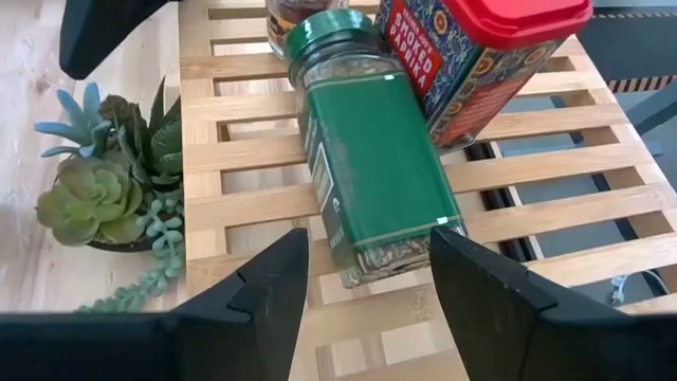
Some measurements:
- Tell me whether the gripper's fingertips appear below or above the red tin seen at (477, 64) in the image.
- Below
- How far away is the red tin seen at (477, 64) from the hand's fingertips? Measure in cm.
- ~6.6 cm
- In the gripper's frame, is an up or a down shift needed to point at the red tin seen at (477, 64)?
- Up
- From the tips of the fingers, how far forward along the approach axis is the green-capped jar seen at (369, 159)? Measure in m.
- ~0.017 m
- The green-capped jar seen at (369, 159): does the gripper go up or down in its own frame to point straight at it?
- Up
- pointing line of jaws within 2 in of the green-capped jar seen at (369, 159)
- Yes
